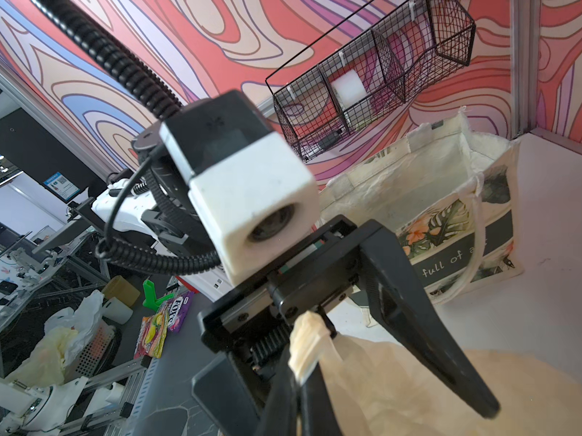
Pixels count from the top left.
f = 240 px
> How far off is the surface at (352, 75) from the surface at (102, 361), in cm?
Approximately 134.1 cm.
> From the surface at (511, 83), how far is the surface at (107, 362), in cm?
My estimate is 165.7 cm.
> Roughly how much farther back than the surface at (214, 67) is the surface at (107, 362), in cm?
My estimate is 49.7 cm.
